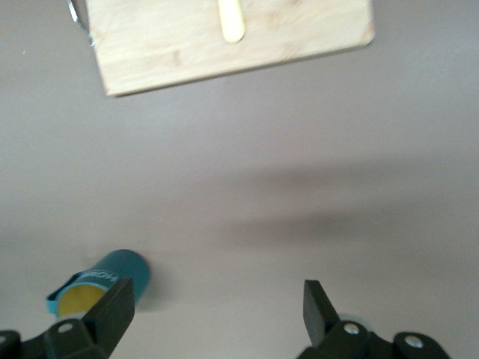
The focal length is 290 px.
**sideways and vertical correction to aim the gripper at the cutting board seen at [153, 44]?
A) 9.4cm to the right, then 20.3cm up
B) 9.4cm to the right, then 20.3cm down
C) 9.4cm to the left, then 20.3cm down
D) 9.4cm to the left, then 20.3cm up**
D

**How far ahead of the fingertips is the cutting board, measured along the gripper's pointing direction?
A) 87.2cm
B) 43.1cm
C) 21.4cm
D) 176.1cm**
C

